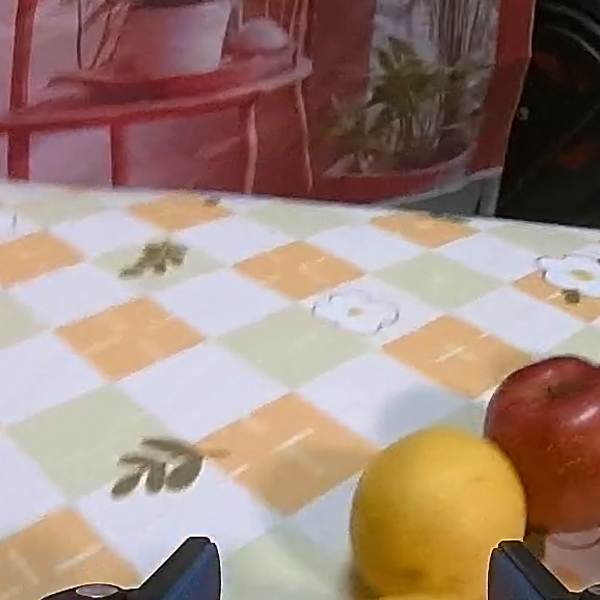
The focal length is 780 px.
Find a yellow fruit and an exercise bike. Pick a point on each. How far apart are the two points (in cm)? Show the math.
Yellow fruit: pixel (437, 497), depth ~ 22.2 cm
Exercise bike: pixel (593, 141), depth ~ 136.0 cm
Offset in the image plane ~ 63.2 cm
Depth offset = 136.0 - 22.2 = 113.8 cm
Straight-line distance = sqrt(offset in the image plane**2 + depth offset**2) = sqrt(63.2**2 + 113.8**2) = 130.2 cm
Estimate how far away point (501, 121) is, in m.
1.35
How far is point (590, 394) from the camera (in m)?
0.26
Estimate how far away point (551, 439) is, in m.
0.25
